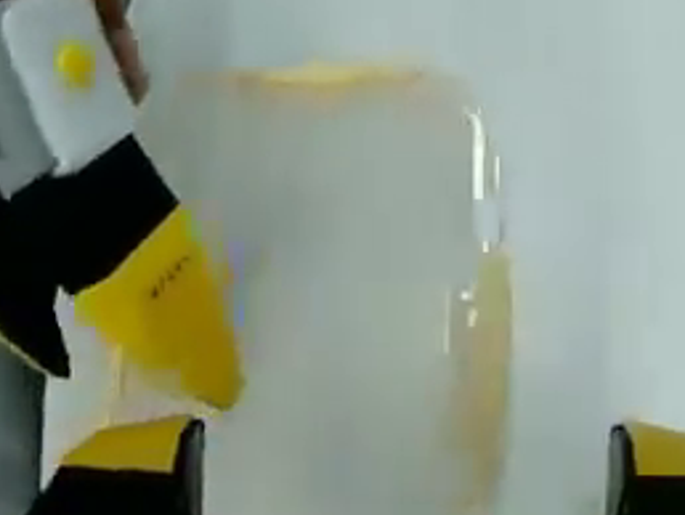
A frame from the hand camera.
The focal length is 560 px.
Prompt: Distance of the spot at pixel (120,327) relative to the spot at pixel (6,96) (inches)? Format: JSON
Response: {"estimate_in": 1.9}

Prompt: The spot at pixel (234,261) closer than 18 inches to the lens? Format: JSON
Response: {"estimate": true}

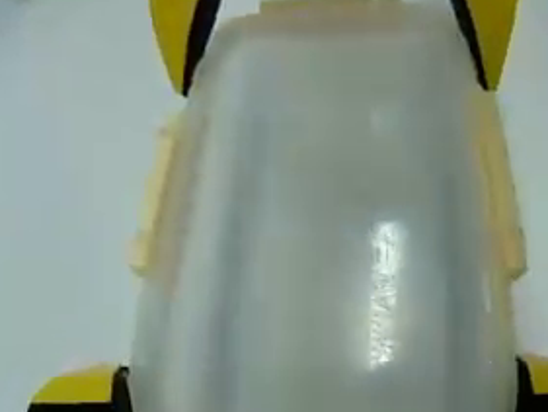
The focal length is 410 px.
Prompt: Distance of the spot at pixel (80,258) relative to the spot at pixel (94,243) (inches)? Format: JSON
Response: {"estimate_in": 0.5}

Prompt: The spot at pixel (16,6) closer than 8 inches to the lens? Format: JSON
Response: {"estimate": false}

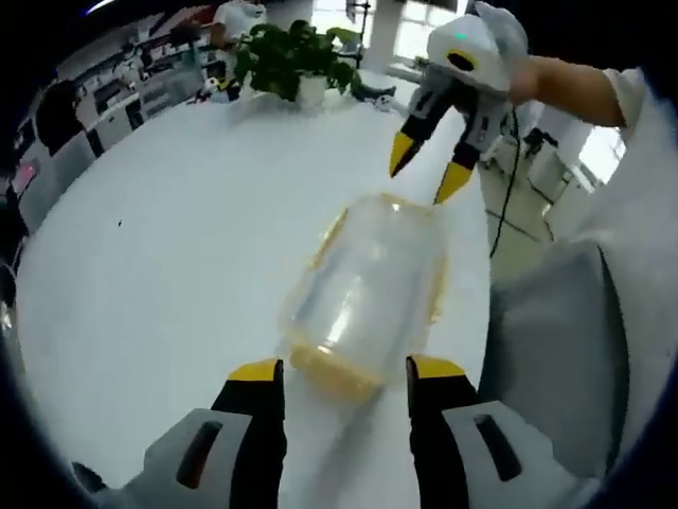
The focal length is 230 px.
Prompt: Distance of the white table located at (159,233) relative to the spot at pixel (467,302) (inches)? Format: JSON
Response: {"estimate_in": 17.4}

Prompt: The white table located at (159,233) closer than 5 inches to the lens? Format: JSON
Response: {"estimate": false}

